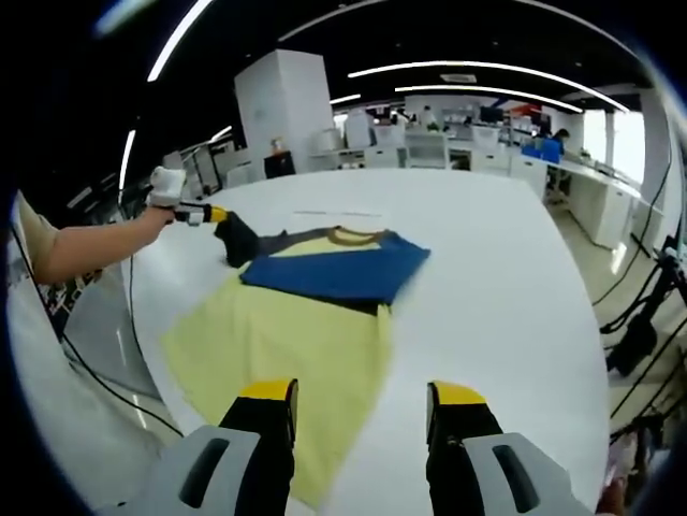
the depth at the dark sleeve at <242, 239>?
Depth: 43.7 centimetres.
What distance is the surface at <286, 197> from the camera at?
About 86.0 centimetres.
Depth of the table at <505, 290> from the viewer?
25.1 centimetres.
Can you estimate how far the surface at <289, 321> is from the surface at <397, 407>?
The distance is about 17.1 centimetres.
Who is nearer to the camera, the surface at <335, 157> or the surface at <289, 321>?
the surface at <289, 321>
